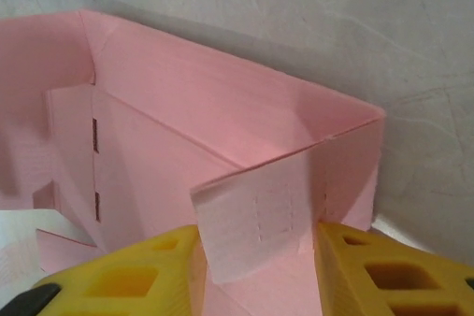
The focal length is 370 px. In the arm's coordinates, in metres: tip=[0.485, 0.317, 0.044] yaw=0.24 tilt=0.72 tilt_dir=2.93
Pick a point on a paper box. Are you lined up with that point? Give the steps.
Paper box: at (193, 114)
Where the gripper would land if lowered vertically: (259, 244)
Error right in the picture: about -0.050 m
Error up in the picture: about 0.024 m
Picture right, in the arm's axes = (cos(yaw), sin(yaw)) = (cos(0.24), sin(0.24)) = (0.971, 0.238)
Picture up, in the arm's axes = (-sin(yaw), cos(yaw)) = (-0.238, 0.971)
Move = error right * picture right + error up * picture up = -0.050 * (0.971, 0.238) + 0.024 * (-0.238, 0.971) = (-0.054, 0.011) m
Goal = tip + move = (0.485, 0.317) + (-0.054, 0.011) = (0.431, 0.328) m
Length of the move = sqrt((-0.054)^2 + 0.011^2) = 0.055 m
Lined up (within 0.02 m)? 0.055 >= 0.02, so no
